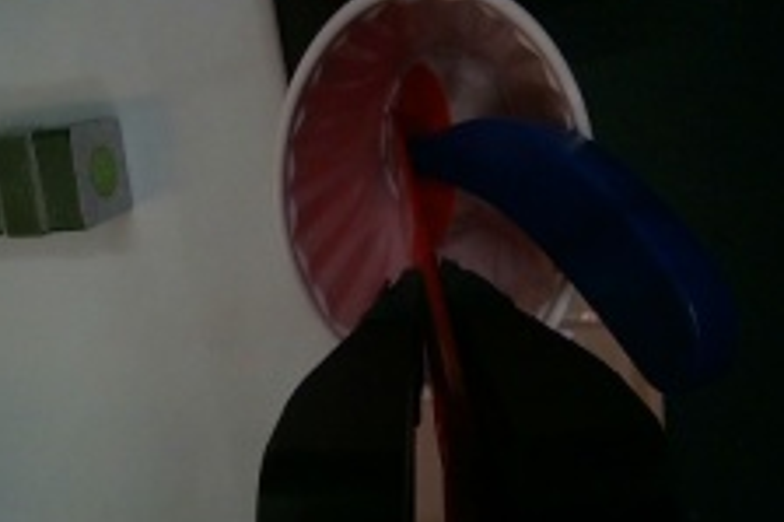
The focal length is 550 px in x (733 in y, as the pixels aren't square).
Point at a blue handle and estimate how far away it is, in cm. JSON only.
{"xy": [652, 285], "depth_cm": 12.8}
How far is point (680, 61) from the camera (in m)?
0.258
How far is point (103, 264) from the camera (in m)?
0.311
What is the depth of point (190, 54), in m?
0.285
